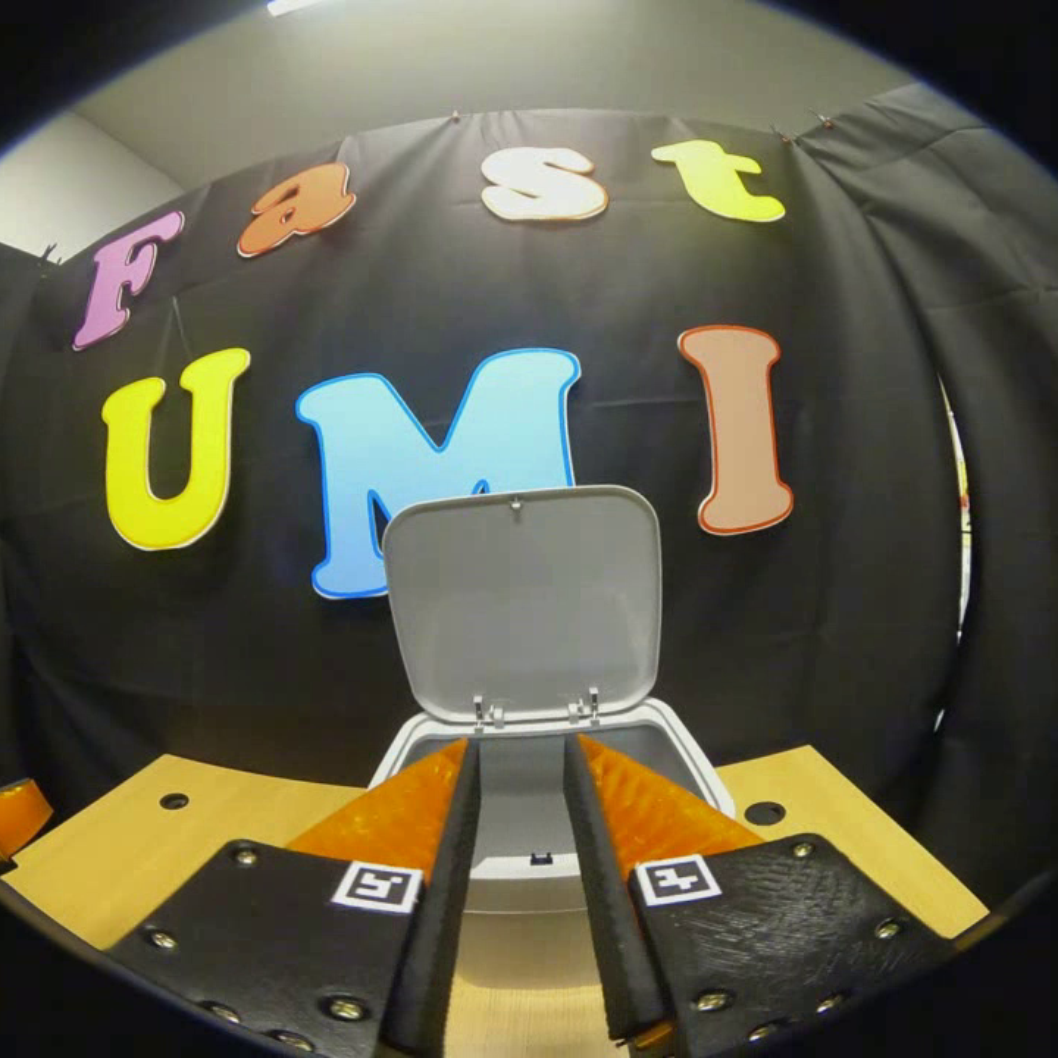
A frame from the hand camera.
Prompt: Not the length, the width: how wide is the lid at pixel (519, 567) in centimeters?
Response: About 18.9 cm

Prompt: At what distance from the camera does the lid at pixel (519, 567) appear in centimeters?
Response: About 31.3 cm

